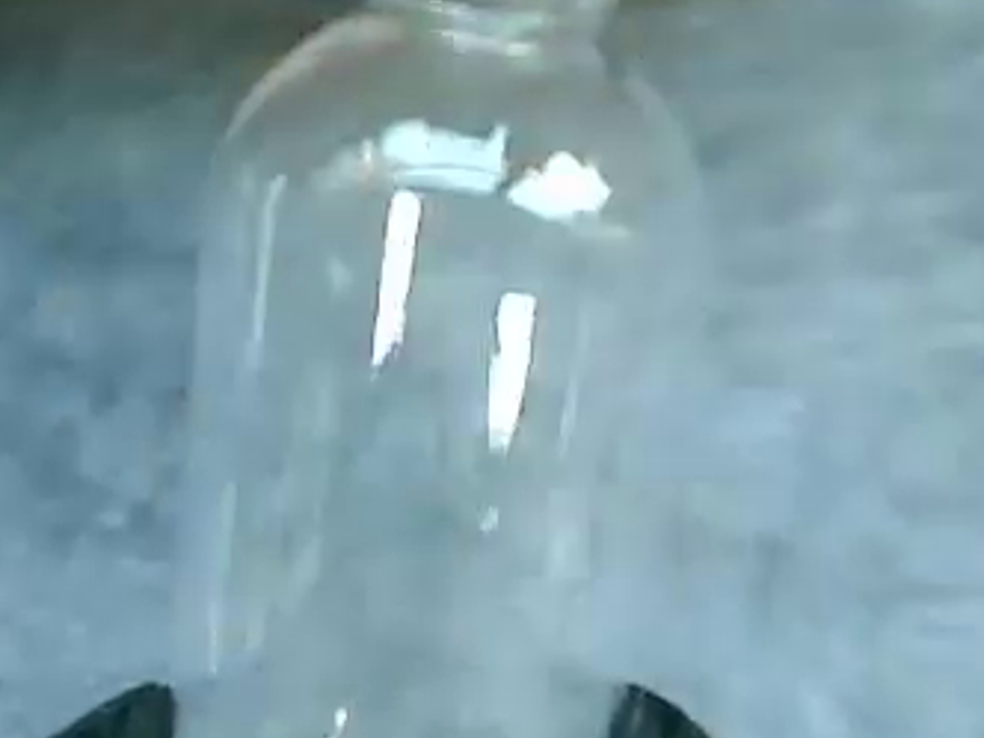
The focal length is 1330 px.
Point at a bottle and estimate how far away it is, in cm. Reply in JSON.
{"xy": [451, 214], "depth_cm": 13.9}
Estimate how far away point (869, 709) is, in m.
0.162
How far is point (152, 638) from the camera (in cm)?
16.4
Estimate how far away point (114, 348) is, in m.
0.159
